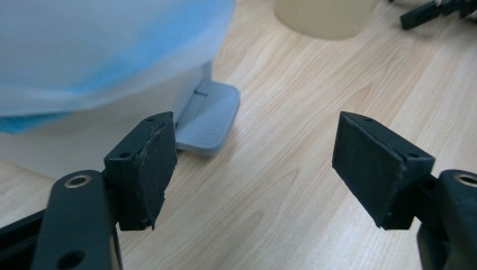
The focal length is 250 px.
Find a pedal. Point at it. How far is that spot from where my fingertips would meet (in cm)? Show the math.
Where the fingertips would meet: at (260, 139), depth ≈ 11.2 cm
Pedal: at (208, 115), depth ≈ 19.5 cm
Ahead = object depth - fingertip depth = 19.5 - 11.2 = 8.3 cm
Right of the fingertips ≈ -3.4 cm
Down from the fingertips ≈ -1.8 cm
Total distance = √(ahead² + right² + down²) = √(8.3² + (-3.4)² + (-1.8)²) = 9.1 cm
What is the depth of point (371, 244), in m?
0.18
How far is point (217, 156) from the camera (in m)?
0.21
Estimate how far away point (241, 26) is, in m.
0.32
